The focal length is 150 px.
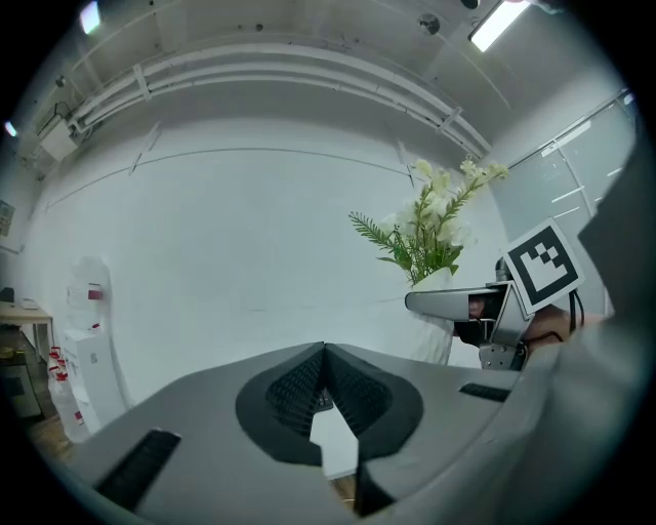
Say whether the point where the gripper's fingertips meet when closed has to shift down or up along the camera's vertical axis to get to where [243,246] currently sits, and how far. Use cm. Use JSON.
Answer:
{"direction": "up", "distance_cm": 15.0}

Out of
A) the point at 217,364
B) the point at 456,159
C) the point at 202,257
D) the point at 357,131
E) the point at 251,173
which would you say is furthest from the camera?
the point at 456,159

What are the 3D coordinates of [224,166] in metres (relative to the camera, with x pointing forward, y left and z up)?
(0.953, 0.802, 0.742)

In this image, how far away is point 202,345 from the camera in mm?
688

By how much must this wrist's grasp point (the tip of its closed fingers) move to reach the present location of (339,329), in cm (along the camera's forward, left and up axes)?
(79.2, -6.0, -36.0)

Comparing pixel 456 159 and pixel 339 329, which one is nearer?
pixel 339 329

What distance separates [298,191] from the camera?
41.36 inches

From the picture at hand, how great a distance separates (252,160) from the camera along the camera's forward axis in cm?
101.8

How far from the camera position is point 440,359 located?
15.0 cm

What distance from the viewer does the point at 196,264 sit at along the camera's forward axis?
779 millimetres

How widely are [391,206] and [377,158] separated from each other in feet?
1.899

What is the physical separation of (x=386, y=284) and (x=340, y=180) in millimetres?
882

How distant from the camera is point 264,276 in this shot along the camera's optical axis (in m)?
0.869

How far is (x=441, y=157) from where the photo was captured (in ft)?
5.896

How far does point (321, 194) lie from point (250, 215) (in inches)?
20.61

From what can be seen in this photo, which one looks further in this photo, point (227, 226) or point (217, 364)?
point (227, 226)

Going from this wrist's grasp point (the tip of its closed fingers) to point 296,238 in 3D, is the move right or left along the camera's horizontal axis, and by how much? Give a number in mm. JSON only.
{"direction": "left", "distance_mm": 212}

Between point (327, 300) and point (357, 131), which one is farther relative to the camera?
point (357, 131)

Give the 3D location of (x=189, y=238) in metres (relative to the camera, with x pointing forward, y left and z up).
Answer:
(0.794, 0.901, 0.155)

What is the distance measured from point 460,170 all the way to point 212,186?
3384 mm

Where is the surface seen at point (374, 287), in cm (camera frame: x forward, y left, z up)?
(102.3, -31.3, -17.3)

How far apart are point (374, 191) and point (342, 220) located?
1.479ft

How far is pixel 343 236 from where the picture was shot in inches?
41.50

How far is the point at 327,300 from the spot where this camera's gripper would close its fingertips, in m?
0.837

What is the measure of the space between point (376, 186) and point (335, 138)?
0.653 meters

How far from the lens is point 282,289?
0.876 m

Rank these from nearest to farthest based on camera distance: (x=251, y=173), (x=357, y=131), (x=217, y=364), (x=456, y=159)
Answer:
(x=217, y=364) → (x=251, y=173) → (x=357, y=131) → (x=456, y=159)
